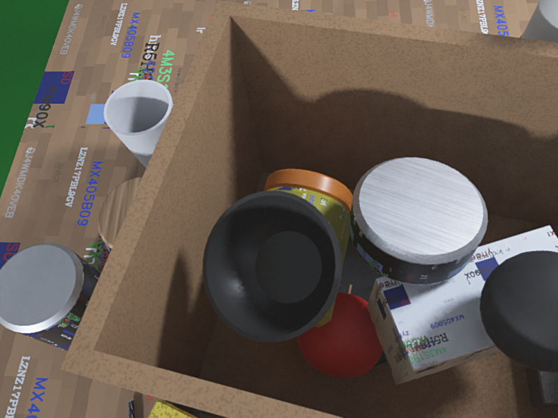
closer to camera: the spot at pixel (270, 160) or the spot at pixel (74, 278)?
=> The spot at pixel (74, 278).
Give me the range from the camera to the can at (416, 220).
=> 29.9 cm.
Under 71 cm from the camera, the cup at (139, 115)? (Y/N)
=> Y.
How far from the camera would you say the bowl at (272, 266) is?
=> 32.5 cm.
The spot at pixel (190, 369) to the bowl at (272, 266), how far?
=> 14.8 cm.
